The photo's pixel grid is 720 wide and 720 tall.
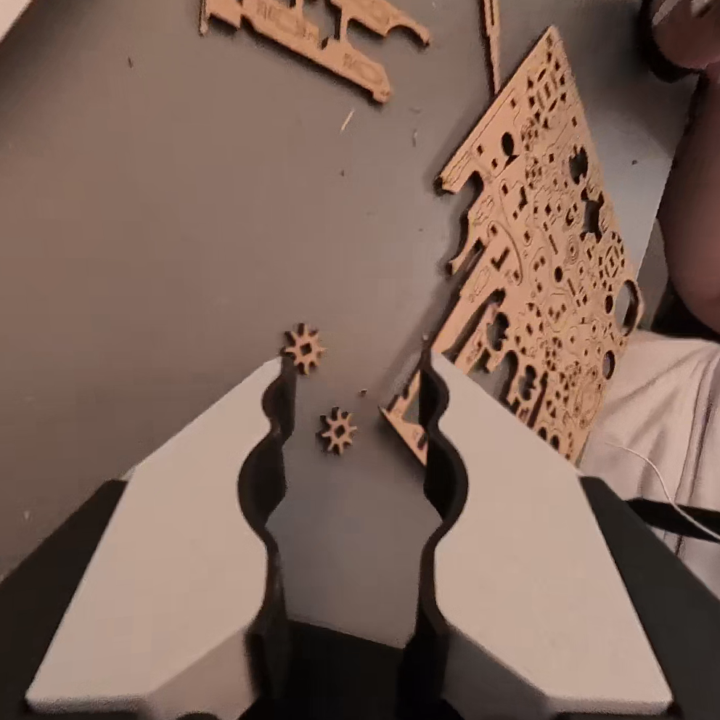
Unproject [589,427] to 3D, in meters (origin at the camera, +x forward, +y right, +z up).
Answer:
(0.311, 0.124, -0.038)

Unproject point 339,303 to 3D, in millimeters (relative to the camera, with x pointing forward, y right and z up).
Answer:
(193, -6, 17)

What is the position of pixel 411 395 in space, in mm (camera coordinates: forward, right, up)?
(208, 19, -14)

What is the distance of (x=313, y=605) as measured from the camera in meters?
0.188

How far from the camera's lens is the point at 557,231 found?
0.272 metres

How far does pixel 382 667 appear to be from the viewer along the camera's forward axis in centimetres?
19.3

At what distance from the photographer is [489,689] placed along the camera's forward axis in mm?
64

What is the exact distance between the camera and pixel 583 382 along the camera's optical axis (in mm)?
302

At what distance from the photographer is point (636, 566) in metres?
0.076

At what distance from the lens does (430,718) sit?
20.1 cm

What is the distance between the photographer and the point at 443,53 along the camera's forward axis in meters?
0.221

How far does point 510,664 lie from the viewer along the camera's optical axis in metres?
0.063
